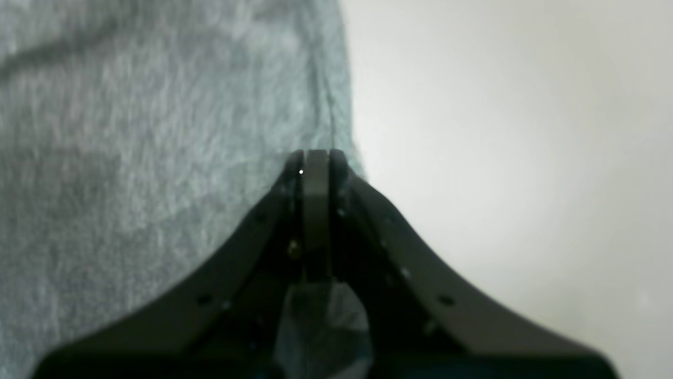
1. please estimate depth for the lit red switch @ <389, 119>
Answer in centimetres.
not found
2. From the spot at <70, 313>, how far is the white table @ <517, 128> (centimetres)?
around 17.9 centimeters
